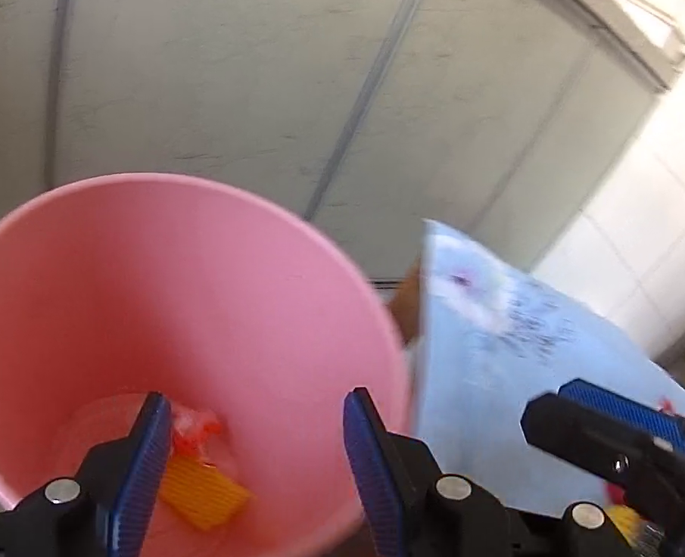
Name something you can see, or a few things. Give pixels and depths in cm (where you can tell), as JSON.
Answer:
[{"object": "crumpled orange wrapper", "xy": [192, 430], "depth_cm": 33.4}, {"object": "yellow foam net", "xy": [204, 493]}, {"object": "pink bin", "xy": [83, 301], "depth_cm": 26.1}]

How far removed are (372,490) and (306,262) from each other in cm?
19.7

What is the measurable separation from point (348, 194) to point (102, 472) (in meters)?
0.677

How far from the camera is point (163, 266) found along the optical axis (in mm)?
287

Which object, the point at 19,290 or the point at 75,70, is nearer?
the point at 19,290

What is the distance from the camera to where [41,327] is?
23.1 centimetres

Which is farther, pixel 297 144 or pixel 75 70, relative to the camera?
pixel 297 144

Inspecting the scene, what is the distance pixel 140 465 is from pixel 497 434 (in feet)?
0.702

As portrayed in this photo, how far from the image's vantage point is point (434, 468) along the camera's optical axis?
0.292ft

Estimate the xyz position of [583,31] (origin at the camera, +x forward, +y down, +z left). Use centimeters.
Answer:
(63.2, -40.7, -42.4)

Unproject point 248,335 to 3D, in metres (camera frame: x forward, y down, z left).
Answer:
(0.320, 0.040, 0.065)

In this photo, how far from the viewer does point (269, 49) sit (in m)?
0.489

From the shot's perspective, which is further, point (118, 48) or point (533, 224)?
point (533, 224)

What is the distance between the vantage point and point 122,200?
24.2 cm

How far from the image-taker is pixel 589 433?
0.379ft

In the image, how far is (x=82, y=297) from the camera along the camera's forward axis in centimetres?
25.9

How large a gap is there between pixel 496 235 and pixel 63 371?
3.037 ft

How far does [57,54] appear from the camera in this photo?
38.0 centimetres
